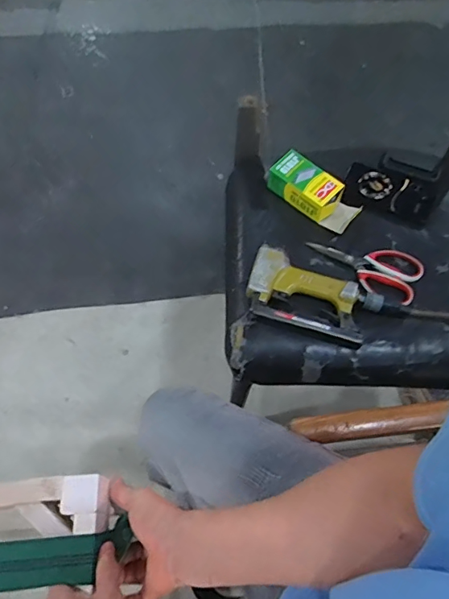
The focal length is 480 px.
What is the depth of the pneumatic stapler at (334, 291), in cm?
75.9
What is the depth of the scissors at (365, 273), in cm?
79.8
